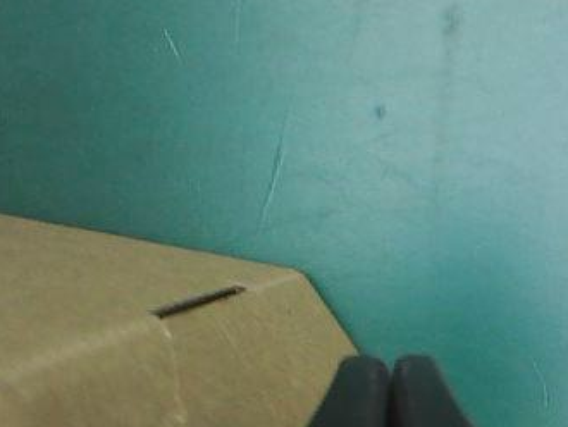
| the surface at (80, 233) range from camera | 28.3 centimeters. |
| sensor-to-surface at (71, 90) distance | 29.8 centimeters. |
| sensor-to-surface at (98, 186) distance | 29.4 centimeters. |
